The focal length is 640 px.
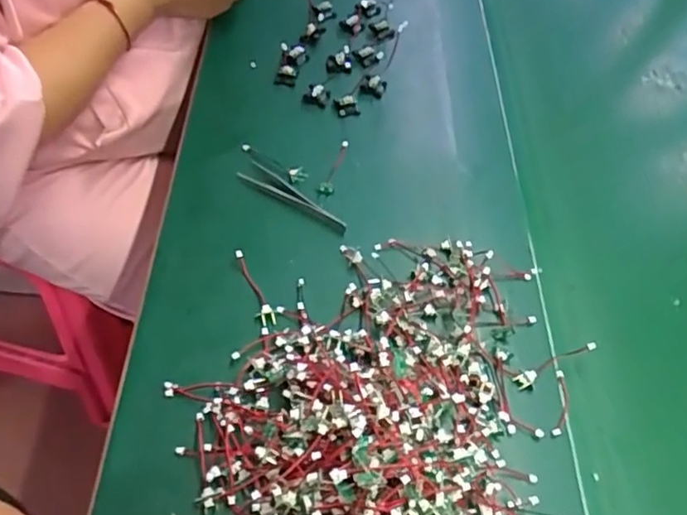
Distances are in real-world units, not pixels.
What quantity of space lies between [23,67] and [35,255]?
249 millimetres

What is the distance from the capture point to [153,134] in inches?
26.94

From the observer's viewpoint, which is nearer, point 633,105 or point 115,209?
point 115,209

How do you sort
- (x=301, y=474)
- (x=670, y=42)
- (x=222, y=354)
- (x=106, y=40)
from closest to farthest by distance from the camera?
(x=301, y=474) < (x=222, y=354) < (x=106, y=40) < (x=670, y=42)

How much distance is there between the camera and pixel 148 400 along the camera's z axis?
0.420 m

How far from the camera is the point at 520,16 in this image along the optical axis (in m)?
0.918

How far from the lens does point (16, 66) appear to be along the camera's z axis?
514 mm

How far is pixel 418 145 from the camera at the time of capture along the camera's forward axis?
0.608 metres

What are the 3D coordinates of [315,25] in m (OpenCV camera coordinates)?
(-0.031, -0.245, 0.684)

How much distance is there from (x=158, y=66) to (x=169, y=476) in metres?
0.449

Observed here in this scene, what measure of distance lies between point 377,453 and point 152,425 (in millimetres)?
150

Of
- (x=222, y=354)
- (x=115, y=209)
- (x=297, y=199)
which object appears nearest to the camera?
(x=222, y=354)

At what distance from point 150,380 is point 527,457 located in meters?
0.253

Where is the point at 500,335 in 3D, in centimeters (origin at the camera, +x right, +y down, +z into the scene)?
(11.1, 5.6, 46.7)

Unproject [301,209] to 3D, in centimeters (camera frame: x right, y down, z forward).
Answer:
(-3.5, -3.9, 52.6)

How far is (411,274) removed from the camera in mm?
491

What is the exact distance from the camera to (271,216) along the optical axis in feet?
1.721

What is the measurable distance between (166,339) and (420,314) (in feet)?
0.598

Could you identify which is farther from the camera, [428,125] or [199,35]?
[199,35]

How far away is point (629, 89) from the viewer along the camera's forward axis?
113.6cm

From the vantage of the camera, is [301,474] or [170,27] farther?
[170,27]

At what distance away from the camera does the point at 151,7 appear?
25.14 inches

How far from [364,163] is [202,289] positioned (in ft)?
0.634
